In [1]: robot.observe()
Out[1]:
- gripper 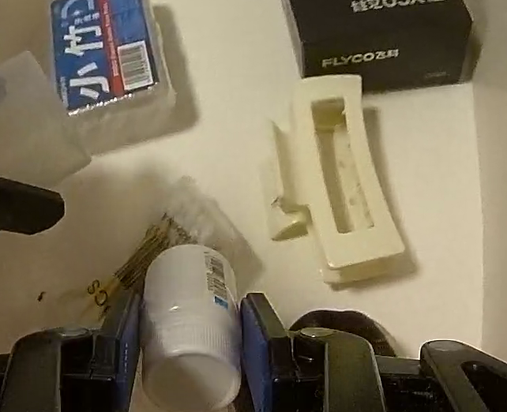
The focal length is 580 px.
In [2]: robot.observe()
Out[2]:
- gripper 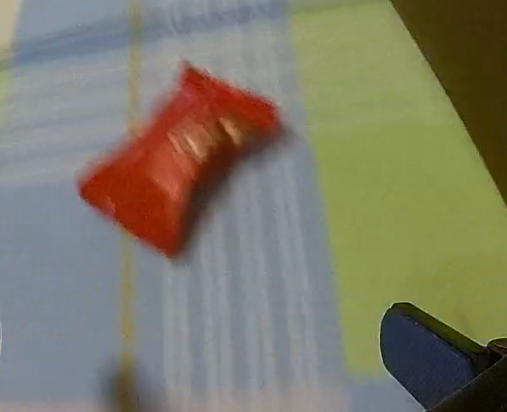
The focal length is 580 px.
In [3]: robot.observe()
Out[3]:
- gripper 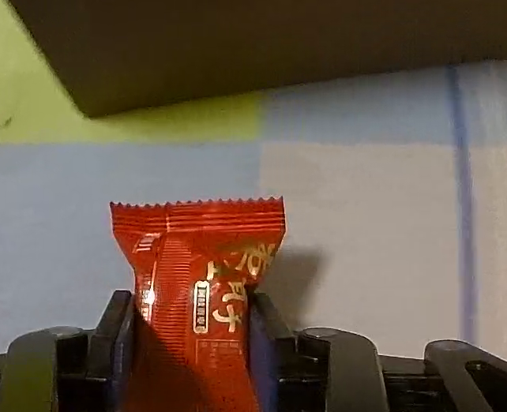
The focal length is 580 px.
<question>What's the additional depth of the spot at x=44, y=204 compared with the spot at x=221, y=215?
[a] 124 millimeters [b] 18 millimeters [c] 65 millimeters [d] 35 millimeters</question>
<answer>c</answer>
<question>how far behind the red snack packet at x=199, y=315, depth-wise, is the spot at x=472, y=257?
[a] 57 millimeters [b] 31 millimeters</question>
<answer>a</answer>
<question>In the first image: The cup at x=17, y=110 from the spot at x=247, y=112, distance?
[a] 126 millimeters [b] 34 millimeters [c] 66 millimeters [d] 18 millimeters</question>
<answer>a</answer>
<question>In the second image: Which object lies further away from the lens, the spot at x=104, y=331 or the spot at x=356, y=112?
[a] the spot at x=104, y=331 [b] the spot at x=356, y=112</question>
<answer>b</answer>
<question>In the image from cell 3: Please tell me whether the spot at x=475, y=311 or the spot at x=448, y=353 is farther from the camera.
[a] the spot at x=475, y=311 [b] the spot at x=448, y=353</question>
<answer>a</answer>
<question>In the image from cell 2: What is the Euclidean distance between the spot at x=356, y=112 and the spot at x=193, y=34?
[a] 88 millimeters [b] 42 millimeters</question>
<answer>a</answer>
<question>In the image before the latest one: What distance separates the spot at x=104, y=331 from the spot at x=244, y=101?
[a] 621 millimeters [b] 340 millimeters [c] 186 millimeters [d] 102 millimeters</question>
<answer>d</answer>
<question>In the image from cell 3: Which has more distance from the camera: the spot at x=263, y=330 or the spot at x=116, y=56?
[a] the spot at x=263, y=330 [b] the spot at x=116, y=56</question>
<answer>b</answer>
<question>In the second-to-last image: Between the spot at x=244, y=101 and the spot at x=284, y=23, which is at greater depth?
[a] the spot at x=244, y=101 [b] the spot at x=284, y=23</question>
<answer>b</answer>
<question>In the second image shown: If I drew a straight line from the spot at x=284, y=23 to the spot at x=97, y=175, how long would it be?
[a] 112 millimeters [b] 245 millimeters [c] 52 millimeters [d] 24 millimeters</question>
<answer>a</answer>
